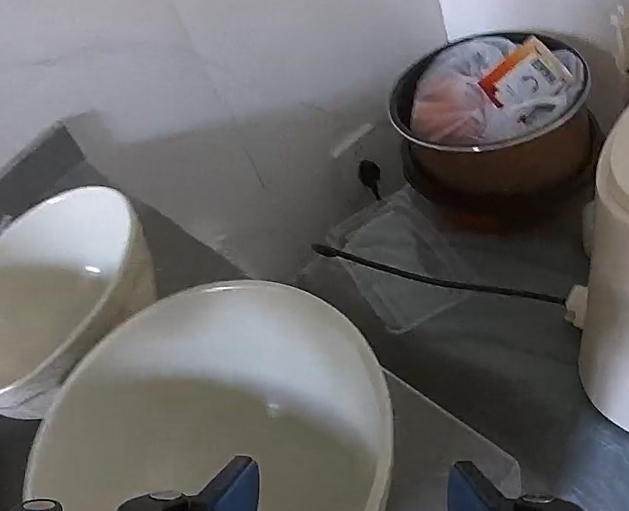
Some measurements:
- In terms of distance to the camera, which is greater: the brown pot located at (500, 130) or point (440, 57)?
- Point (440, 57) is the more distant one.
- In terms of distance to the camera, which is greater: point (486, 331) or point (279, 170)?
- Point (279, 170) is the more distant one.
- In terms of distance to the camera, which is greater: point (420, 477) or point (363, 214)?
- Point (363, 214) is the more distant one.
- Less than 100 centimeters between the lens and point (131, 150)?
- yes
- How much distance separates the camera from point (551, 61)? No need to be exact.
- 56 centimeters or so.
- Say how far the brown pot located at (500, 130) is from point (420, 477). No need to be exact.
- It's about 42 centimeters.
